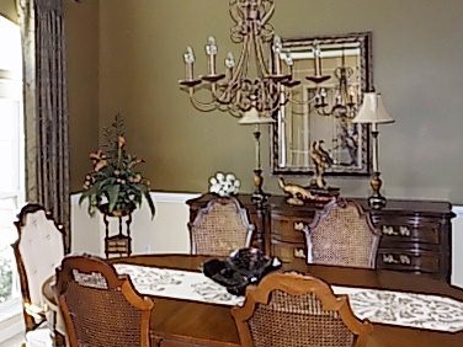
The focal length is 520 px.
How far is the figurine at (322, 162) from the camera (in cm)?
369.4
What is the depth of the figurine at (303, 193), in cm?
369.4
